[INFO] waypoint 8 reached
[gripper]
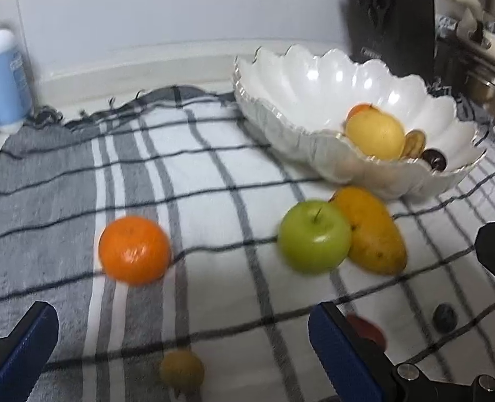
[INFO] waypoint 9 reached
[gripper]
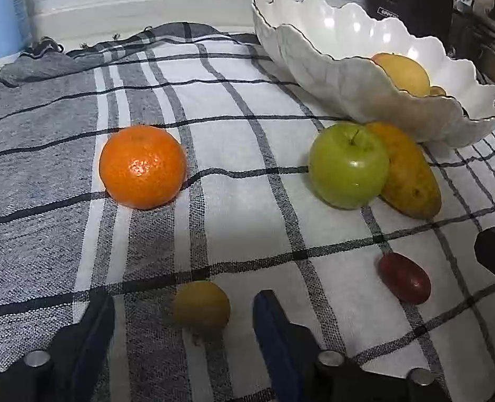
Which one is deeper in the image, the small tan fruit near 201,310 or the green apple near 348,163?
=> green apple
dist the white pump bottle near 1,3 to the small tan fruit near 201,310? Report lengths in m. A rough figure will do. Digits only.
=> 0.37
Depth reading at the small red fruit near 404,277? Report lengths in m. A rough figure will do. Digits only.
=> 0.15
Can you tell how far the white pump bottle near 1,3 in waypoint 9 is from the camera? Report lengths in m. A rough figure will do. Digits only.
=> 0.22
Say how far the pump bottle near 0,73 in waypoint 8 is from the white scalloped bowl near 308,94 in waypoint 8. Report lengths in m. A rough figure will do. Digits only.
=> 0.39
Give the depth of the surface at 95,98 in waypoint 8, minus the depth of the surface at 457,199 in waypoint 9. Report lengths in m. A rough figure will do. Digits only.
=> 0.17
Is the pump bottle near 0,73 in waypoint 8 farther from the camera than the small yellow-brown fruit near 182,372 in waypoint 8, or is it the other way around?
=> pump bottle
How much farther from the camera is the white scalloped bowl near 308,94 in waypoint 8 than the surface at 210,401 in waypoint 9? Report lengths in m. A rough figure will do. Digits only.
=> 0.30
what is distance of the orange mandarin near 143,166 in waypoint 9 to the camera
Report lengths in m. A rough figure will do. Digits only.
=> 0.15
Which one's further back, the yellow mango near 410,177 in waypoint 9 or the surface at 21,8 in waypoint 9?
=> surface at 21,8 in waypoint 9
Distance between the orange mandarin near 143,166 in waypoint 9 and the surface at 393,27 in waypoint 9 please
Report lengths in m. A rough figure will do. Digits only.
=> 0.41
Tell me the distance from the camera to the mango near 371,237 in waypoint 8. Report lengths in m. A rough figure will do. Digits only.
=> 0.21
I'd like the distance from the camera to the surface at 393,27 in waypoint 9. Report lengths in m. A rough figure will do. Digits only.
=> 0.37
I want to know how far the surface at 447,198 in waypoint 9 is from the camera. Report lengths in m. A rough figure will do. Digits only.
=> 0.22
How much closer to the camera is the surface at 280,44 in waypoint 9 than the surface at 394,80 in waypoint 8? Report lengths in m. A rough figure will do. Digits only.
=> 0.17
